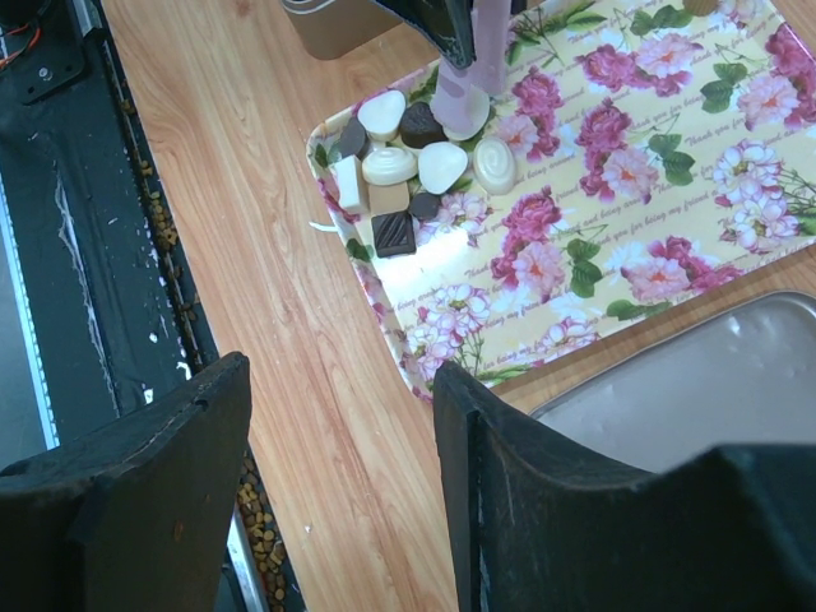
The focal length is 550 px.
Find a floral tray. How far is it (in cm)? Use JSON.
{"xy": [703, 158], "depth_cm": 32.9}
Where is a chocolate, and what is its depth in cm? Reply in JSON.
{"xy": [421, 133], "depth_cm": 36.3}
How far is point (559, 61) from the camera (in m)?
0.364
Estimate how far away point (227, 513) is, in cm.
12.7
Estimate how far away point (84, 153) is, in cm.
45.3
